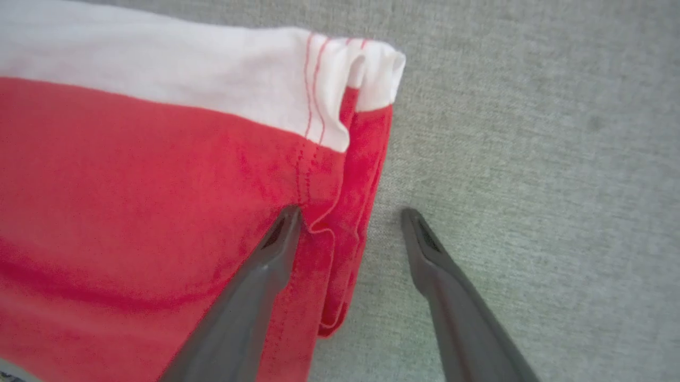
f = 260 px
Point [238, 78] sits 9.0 centimetres from the camera.
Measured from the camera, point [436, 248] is 8.3 centimetres away.
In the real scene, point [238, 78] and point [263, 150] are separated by 2.6 centimetres, point to point.
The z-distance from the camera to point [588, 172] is 8.8 centimetres.
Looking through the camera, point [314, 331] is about 10.2 centimetres away.
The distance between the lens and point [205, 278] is 10.3 centimetres.
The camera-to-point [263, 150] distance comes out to 9.5 centimetres.
